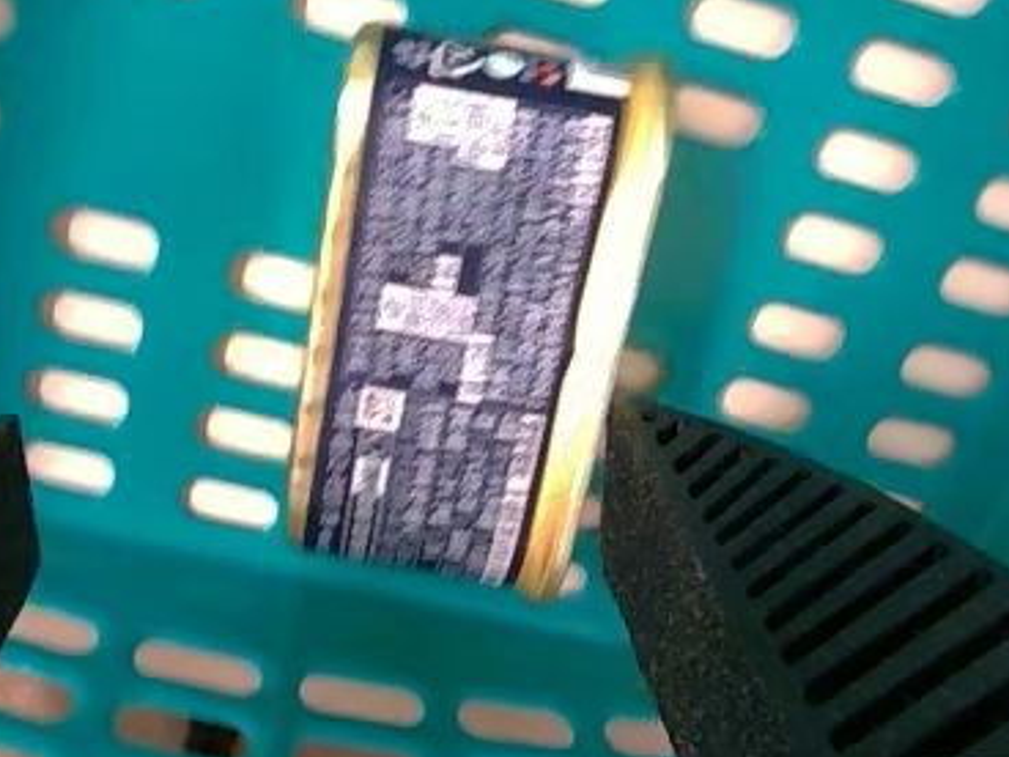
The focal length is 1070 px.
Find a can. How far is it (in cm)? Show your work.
Location: (494, 179)
Edges: (442, 572), (513, 50)
Apparent size = √((513 − 442)² + (572 − 50)²) = 527 px
Physical size ≈ 8.8 cm
Depth = focal length × physical size ÷ apparent size = 1070 × 8.8 ÷ 527 = 17.9 cm
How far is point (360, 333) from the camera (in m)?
0.175
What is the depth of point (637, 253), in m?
0.171
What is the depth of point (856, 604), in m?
0.092
